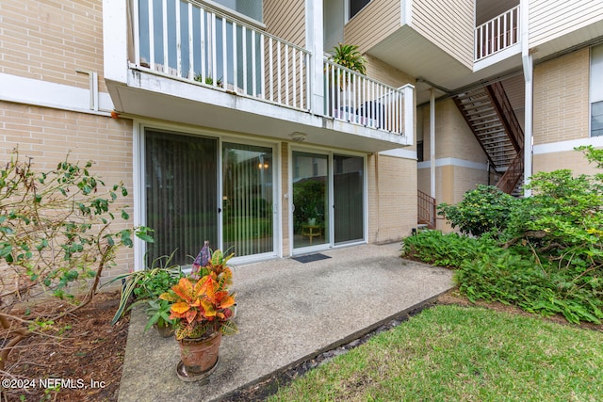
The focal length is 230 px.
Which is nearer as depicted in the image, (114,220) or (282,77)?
(114,220)

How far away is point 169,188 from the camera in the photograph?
12.2ft

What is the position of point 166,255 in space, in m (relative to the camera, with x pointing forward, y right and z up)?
(3.69, -2.12, -0.86)

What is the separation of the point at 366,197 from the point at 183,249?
4.45 m

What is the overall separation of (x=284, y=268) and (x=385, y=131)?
352 cm

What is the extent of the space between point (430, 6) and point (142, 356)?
8144mm

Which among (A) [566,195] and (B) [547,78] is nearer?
(A) [566,195]

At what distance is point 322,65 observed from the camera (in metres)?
4.14

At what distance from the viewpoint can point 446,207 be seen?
17.5ft

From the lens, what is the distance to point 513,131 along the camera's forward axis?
29.6 ft

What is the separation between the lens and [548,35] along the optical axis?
593 centimetres

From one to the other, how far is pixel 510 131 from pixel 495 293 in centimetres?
856

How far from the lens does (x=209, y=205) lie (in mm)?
4066

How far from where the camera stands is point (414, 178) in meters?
7.20

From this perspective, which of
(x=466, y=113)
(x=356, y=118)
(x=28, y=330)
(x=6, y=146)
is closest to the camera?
(x=28, y=330)

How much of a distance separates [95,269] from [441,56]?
8538 mm

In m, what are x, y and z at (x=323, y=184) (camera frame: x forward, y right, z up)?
(5.62, 0.53, 0.41)

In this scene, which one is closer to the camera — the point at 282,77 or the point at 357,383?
the point at 357,383

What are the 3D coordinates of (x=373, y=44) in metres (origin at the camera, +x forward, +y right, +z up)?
(5.84, 1.80, 3.90)

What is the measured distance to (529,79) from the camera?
6.29 meters

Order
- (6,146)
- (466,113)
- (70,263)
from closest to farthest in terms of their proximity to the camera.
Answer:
(70,263), (6,146), (466,113)

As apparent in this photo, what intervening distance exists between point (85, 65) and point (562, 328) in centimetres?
645

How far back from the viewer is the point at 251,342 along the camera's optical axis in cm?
214
